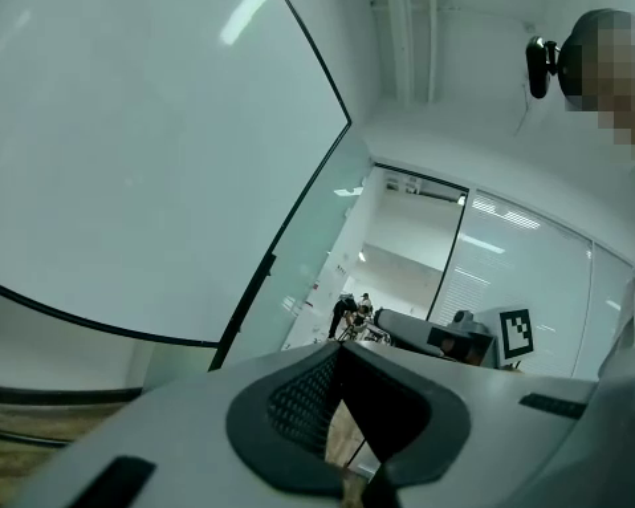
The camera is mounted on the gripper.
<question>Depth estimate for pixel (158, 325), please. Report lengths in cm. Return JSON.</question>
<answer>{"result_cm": 39.4}</answer>
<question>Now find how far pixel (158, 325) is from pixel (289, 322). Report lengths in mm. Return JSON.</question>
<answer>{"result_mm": 1149}</answer>
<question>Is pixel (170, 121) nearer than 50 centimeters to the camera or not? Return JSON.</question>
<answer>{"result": true}</answer>
